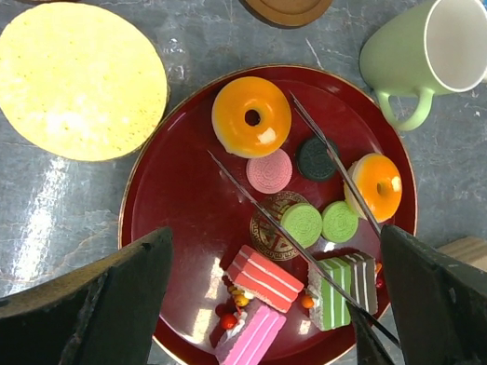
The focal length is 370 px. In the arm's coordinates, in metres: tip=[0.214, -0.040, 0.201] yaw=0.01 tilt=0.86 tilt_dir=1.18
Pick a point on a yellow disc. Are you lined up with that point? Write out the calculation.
Yellow disc: pixel (74, 79)
Going straight down, the gripper lands at: (189, 192)
Error right in the image ≈ -0.082 m
Error up in the image ≈ 0.084 m
Image right, in the arm's axes = (cos(yaw), sin(yaw)) = (cos(0.01), sin(0.01)) = (1.000, 0.010)
Image up, in the arm's axes = (-sin(yaw), cos(yaw)) = (-0.010, 1.000)
Move = error right · image right + error up · image up = -0.082 · (1.000, 0.010) + 0.084 · (-0.010, 1.000) = (-0.083, 0.083) m
New position = tip + move = (0.214, -0.040) + (-0.083, 0.083) = (0.131, 0.043) m
Distance to move = √((-0.083)² + 0.083²) = 0.117 m
Lined up (within 0.02 m)? 0.117 ≥ 0.02, so no
